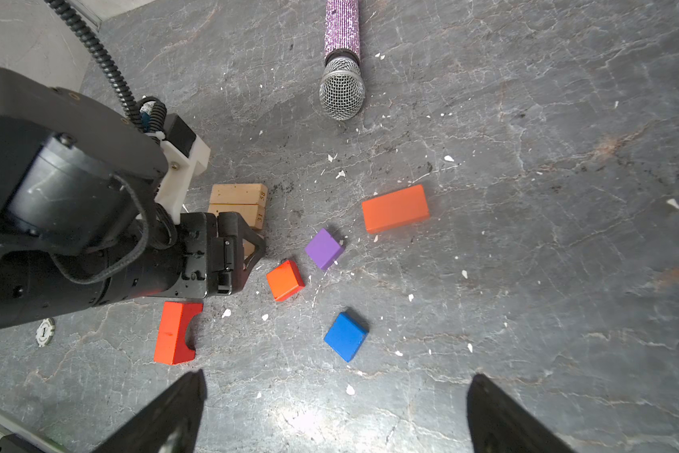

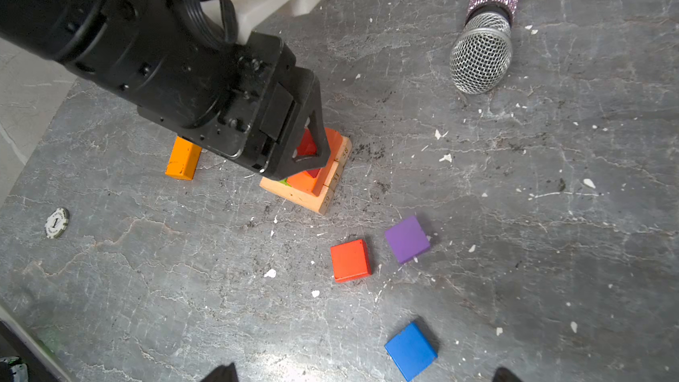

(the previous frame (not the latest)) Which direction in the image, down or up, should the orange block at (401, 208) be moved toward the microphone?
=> Up.
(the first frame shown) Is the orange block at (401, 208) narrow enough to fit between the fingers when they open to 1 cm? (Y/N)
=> N.
